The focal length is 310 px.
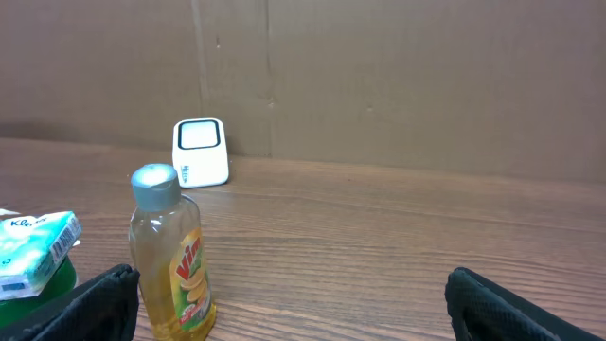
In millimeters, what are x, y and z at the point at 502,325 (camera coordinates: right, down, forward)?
(48, 37, 72)

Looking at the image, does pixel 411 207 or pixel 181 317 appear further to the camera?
pixel 411 207

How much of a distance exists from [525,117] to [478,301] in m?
0.590

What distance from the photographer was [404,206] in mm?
485

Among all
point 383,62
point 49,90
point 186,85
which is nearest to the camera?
point 383,62

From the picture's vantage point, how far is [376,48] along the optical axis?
0.532 metres

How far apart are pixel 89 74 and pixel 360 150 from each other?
60.7 cm

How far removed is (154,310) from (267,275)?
131mm

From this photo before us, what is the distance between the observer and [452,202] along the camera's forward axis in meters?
0.498

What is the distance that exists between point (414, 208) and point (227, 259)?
0.954ft

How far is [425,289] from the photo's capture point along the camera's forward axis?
0.331 meters

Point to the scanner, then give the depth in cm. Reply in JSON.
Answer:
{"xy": [201, 152], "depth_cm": 52.0}

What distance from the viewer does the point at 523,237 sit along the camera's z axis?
1.367 ft

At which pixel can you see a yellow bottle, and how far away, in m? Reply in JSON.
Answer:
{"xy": [170, 256], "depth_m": 0.226}

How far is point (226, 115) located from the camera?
2.091ft

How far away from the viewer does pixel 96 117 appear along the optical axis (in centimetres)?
71.0

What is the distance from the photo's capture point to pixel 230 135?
65.6cm

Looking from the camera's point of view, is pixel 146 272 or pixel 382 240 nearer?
pixel 146 272

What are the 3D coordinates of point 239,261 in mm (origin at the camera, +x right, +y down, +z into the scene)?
(-74, 112, 369)
